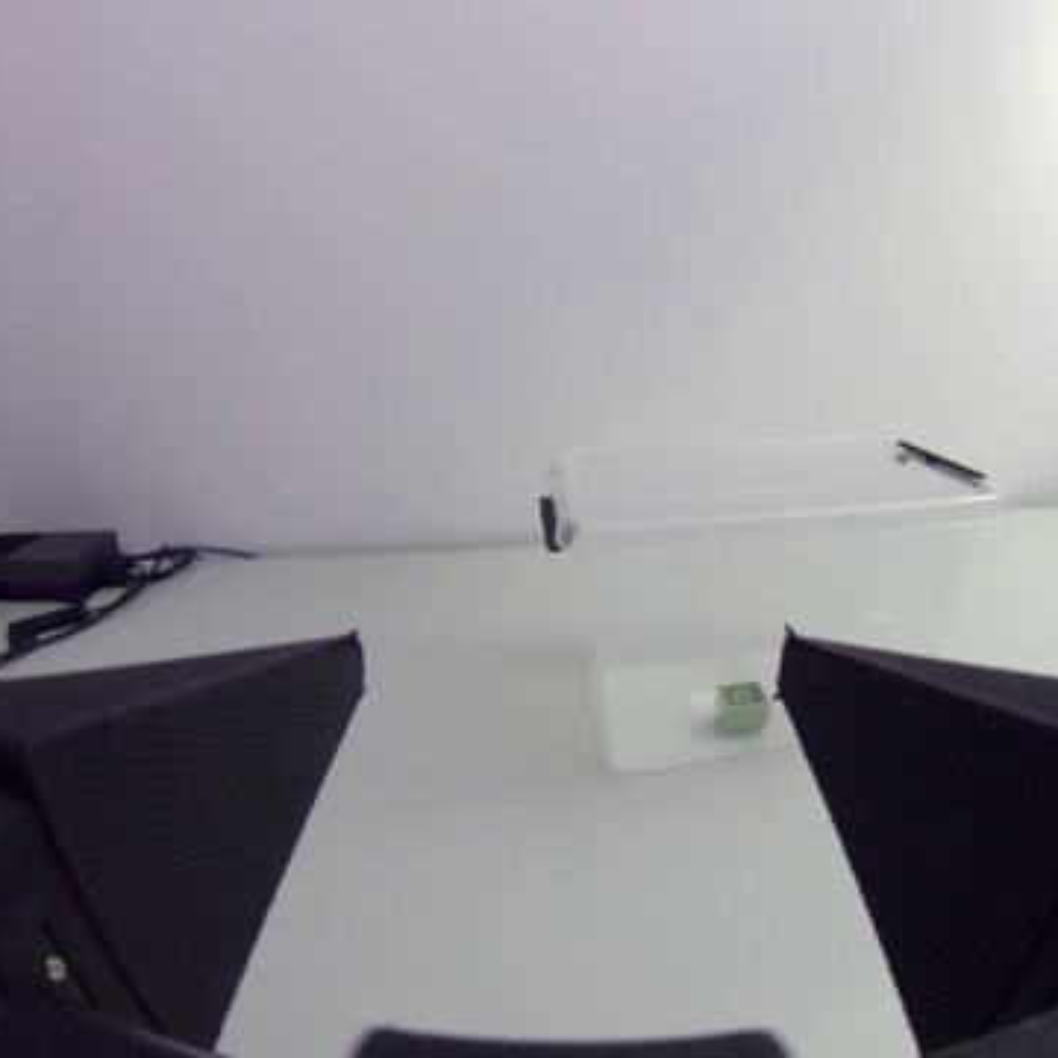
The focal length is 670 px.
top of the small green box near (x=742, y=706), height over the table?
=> 0.050 m.
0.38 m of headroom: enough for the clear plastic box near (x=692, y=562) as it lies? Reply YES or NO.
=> YES.
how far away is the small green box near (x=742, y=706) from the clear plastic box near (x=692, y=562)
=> 0.130 m.
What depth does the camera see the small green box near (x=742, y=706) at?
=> 0.402 m.
